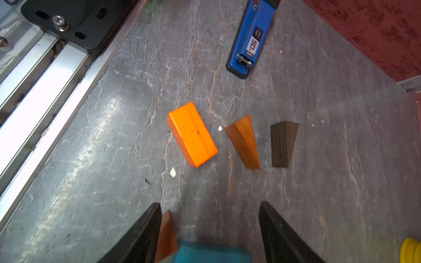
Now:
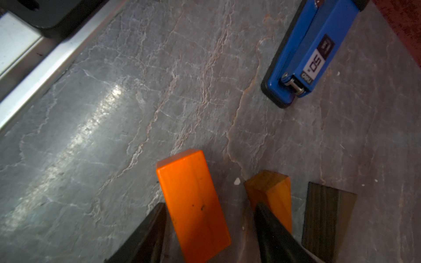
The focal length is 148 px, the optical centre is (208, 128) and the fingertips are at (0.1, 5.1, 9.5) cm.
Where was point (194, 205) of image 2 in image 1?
[192, 131]
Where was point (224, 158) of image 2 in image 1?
[208, 114]
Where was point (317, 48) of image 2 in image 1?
[252, 35]
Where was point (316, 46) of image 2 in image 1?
[251, 34]
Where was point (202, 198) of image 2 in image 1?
[197, 127]
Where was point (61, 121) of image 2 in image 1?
[107, 101]
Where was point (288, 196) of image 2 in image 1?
[250, 125]
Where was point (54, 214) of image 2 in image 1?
[112, 154]
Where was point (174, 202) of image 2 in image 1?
[180, 129]
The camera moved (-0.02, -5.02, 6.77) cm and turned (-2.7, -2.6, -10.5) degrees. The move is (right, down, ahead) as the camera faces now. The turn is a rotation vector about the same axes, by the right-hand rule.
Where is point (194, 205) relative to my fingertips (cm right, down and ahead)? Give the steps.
In image 1: (192, 131)
Lens distortion: small
Corrected for the turn = (192, 131) rotated by (2.7, 2.6, 10.5) degrees = (199, 122)
Parallax in y = 122 - 205 = -83 px
Pixels from centre = 122 - 128 = -6 px
Depth = (focal length * move down - pixels from centre * move ahead) / parallax = (148 * (-5.02) - (-6) * 6.77) / (-83) = (-742.96 - (-40.62)) / (-83) = -702.34 / (-83) = 8.5 cm
Right of the camera ~ -0.8 cm
Down from the camera ~ 4.1 cm
Offset = (right, down, depth) - fingertips = (-0.8, 4.1, 8.5) - (0.1, 5.1, 9.5) = (-0.9, -1.0, -1.0) cm
Would the fingertips close on that exact spot? maybe
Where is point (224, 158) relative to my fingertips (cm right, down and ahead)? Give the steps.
In image 1: (208, 114)
Lens distortion: small
Corrected for the turn = (208, 114) rotated by (2.7, 2.6, 10.5) degrees = (218, 108)
Parallax in y = 108 - 158 = -50 px
Pixels from centre = 108 - 128 = -20 px
Depth = (focal length * move down - pixels from centre * move ahead) / parallax = (148 * (-5.02) - (-20) * 6.77) / (-50) = (-742.96 - (-135.4)) / (-50) = -607.56 / (-50) = 12.2 cm
Right of the camera ~ 1.3 cm
Down from the camera ~ 2.3 cm
Offset = (right, down, depth) - fingertips = (1.3, 2.3, 12.2) - (0.1, 5.1, 9.5) = (1.2, -2.8, 2.7) cm
Would the fingertips close on that exact spot? no
